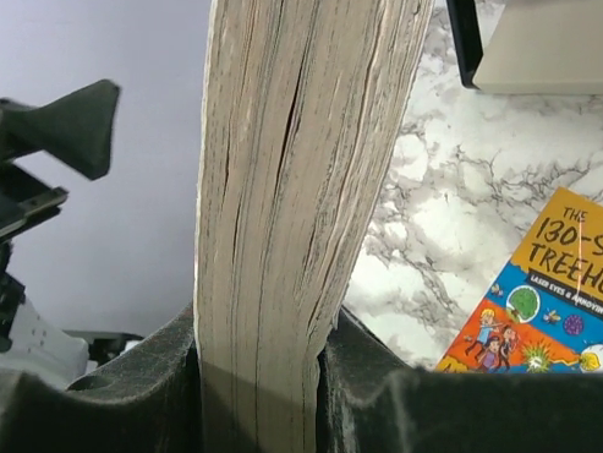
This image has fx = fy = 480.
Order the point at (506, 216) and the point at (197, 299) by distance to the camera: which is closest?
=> point at (197, 299)
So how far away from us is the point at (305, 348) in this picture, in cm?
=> 9.2
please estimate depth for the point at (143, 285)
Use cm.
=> 71.8
